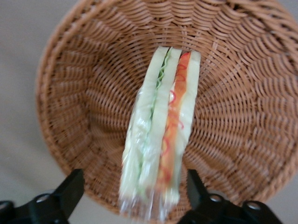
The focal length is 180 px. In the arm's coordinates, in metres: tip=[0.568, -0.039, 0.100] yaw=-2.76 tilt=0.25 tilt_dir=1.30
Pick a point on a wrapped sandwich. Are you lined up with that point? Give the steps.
Wrapped sandwich: pixel (156, 116)
Where the gripper would land: (137, 172)
Error right in the picture ≈ 0.016 m
Error up in the picture ≈ 0.052 m
Picture right, in the arm's axes = (cos(yaw), sin(yaw)) = (cos(-2.76), sin(-2.76)) = (-0.928, -0.372)
Picture up, in the arm's axes = (-sin(yaw), cos(yaw)) = (0.372, -0.928)
Move = error right · picture right + error up · picture up = 0.016 · (-0.928, -0.372) + 0.052 · (0.372, -0.928) = (0.004, -0.054) m
New position = tip + move = (0.568, -0.039) + (0.004, -0.054) = (0.572, -0.093) m
Distance to move = √(0.004² + (-0.054)²) = 0.054 m
Lined up (within 0.02 m)? 0.054 ≥ 0.02, so no
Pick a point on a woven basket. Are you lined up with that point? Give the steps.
Woven basket: pixel (238, 89)
Where the gripper would land: (137, 172)
Error right in the picture ≈ 0.103 m
Error up in the picture ≈ 0.059 m
Picture right, in the arm's axes = (cos(yaw), sin(yaw)) = (cos(-2.76), sin(-2.76)) = (-0.928, -0.372)
Picture up, in the arm's axes = (-sin(yaw), cos(yaw)) = (0.372, -0.928)
Move = error right · picture right + error up · picture up = 0.103 · (-0.928, -0.372) + 0.059 · (0.372, -0.928) = (-0.074, -0.093) m
New position = tip + move = (0.568, -0.039) + (-0.074, -0.093) = (0.494, -0.132) m
Distance to move = √((-0.074)² + (-0.093)²) = 0.119 m
Lined up (within 0.02 m)? 0.119 ≥ 0.02, so no
